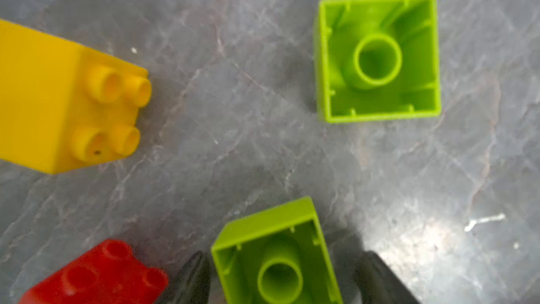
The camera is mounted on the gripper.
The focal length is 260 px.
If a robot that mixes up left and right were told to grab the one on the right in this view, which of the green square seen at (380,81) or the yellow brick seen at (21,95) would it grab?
The yellow brick.
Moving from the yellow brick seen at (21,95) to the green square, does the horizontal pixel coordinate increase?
Yes.
